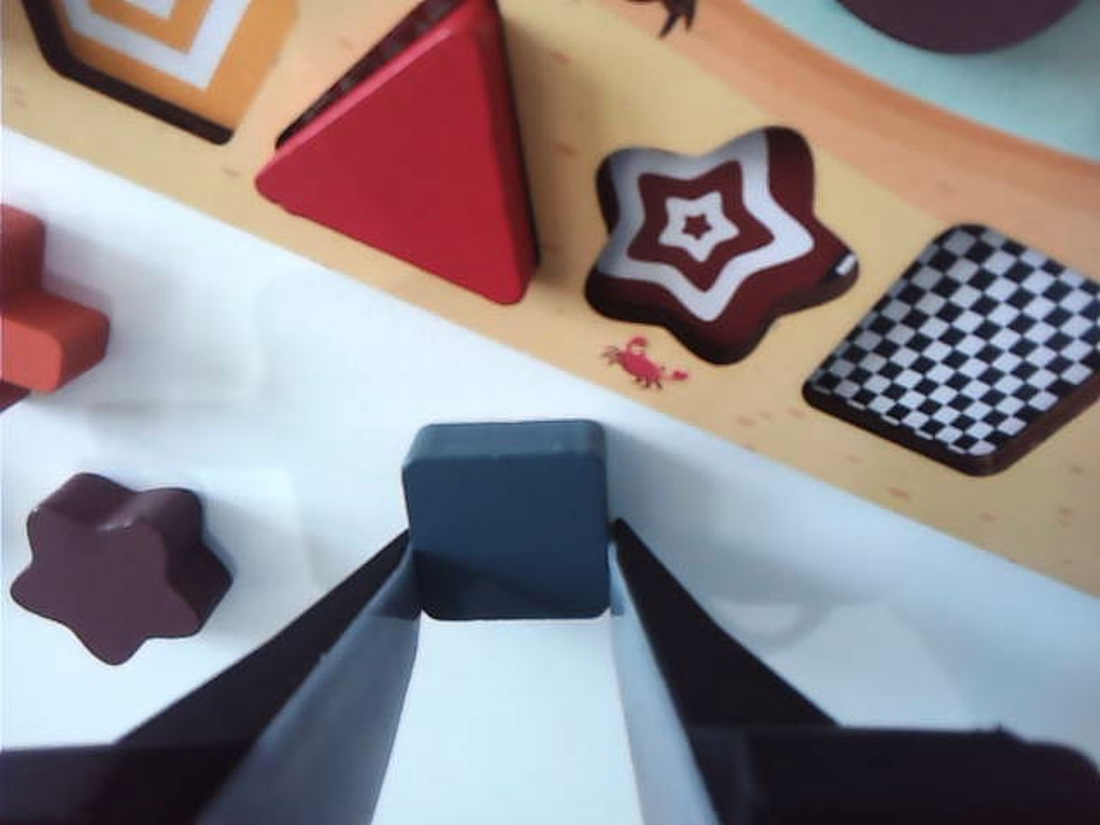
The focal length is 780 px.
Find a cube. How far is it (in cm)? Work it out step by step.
Position in the image: (509, 513)
Edges: (409, 525), (608, 518)
Size in the image = √((608 − 409)² + (525 − 518)²) = 199 px
True size ≈ 3.1 cm
Distance from the camera = focal length × true size ÷ size in the image = 780 × 3.1 ÷ 199 = 12.2 cm
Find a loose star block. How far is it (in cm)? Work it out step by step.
Position in the image: (117, 557)
Edges: (40, 504), (208, 618)
Size in the image = √((208 − 40)² + (618 − 504)²) = 203 px
True size ≈ 3.2 cm
Distance from the camera = focal length × true size ÷ size in the image = 780 × 3.2 ÷ 203 = 12.3 cm
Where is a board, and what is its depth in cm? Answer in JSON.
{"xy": [568, 258], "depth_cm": 10.2}
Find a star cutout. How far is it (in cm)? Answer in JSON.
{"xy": [714, 234], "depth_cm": 10.0}
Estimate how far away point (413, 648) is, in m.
0.116
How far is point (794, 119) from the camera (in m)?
0.084
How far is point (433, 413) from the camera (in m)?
0.126
